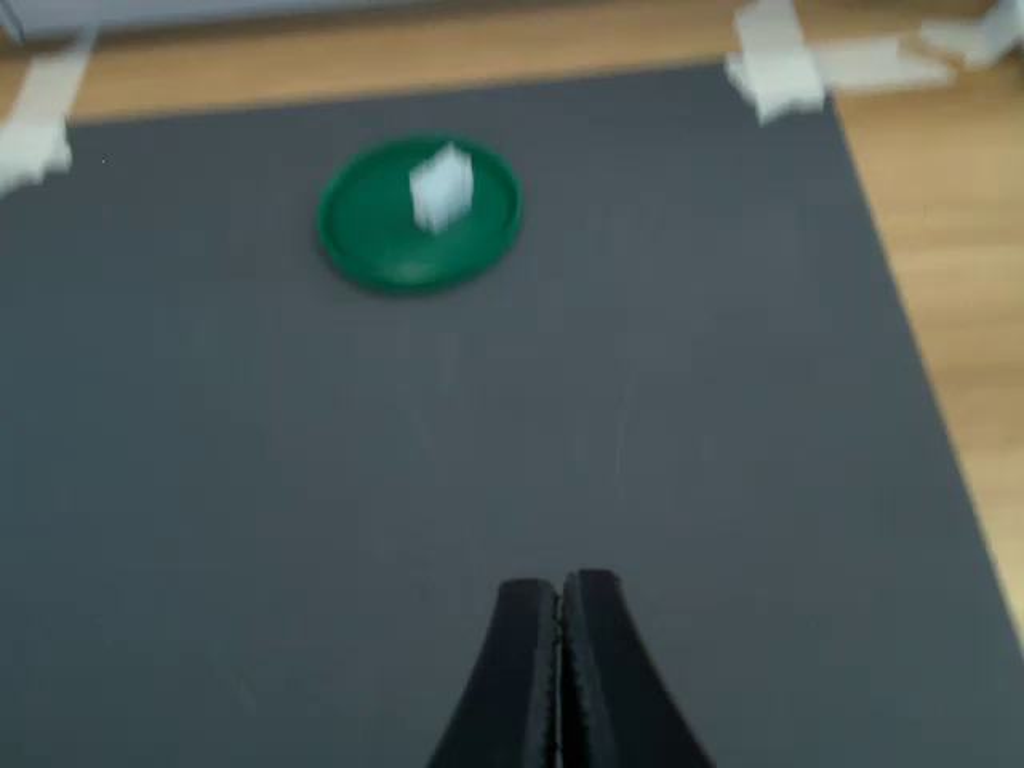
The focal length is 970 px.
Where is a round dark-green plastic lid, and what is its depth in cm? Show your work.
Pixel: (372, 236)
Opposite edges: (319, 213), (520, 213)
Size in the image = 520 − 319 = 201 px
Actual size ≈ 8.8 cm
Distance = focal length × actual size / size in the image = 970 × 8.8 / 201 = 42.5 cm
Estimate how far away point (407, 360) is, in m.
0.385
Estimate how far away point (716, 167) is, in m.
0.430
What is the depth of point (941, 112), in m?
0.438
